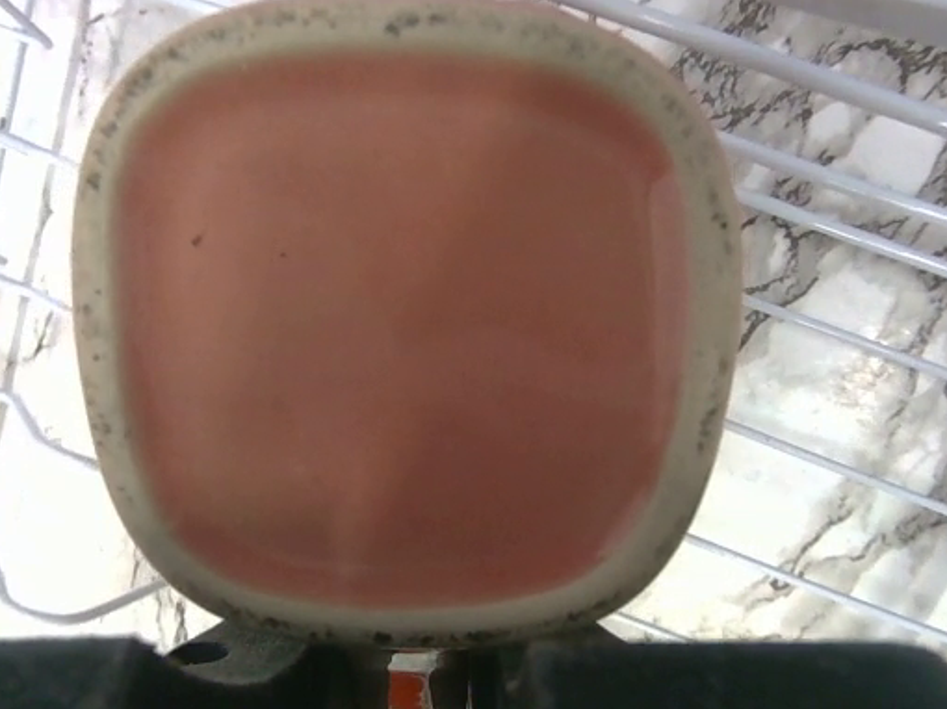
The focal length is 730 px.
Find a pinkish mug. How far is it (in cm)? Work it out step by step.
Pixel: (394, 323)
Edges: (75, 315), (739, 315)
Size in the image = 739 - 75 = 664 px
Real size ≈ 6.9 cm
Distance = focal length · real size / size in the image = 730 · 6.9 / 664 = 7.6 cm
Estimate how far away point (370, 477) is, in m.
0.079
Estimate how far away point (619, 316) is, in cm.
7.4
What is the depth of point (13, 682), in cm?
3.3
